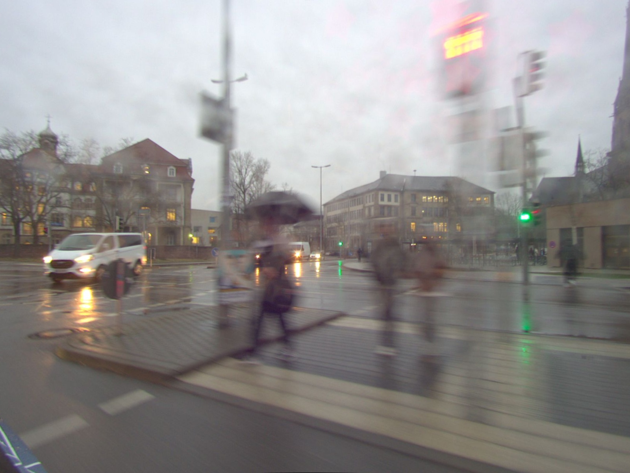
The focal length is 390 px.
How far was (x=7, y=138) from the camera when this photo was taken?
179 feet

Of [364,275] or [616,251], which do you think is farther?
[616,251]

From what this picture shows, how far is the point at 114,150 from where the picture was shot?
6468 centimetres

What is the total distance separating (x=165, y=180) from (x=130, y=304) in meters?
63.8

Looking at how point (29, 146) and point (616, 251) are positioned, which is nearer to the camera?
point (616, 251)

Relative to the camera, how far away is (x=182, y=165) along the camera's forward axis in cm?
7909

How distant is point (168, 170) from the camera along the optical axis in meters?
77.3

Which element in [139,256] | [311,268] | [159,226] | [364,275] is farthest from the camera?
[159,226]

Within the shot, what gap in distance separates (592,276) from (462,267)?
18.4 meters

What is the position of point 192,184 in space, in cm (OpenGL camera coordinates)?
(-2451, 1018, -7838)

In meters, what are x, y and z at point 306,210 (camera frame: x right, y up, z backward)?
(-0.12, 0.33, -5.05)

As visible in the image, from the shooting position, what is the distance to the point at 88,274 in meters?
15.4

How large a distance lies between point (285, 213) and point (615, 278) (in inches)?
771

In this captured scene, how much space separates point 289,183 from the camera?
15.7 feet

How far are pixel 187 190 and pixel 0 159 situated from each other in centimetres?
3020

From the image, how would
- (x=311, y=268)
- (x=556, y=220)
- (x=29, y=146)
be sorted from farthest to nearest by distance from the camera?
(x=29, y=146) → (x=556, y=220) → (x=311, y=268)

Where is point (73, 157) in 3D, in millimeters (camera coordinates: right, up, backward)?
(-35861, 11468, -57961)

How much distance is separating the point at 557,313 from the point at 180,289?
92.0ft

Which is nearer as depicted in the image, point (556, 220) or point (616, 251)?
point (616, 251)

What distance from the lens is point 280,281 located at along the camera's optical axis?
486 cm

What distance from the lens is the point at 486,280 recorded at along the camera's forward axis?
3157mm

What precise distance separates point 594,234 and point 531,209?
562 inches

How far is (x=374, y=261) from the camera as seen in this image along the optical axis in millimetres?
5633
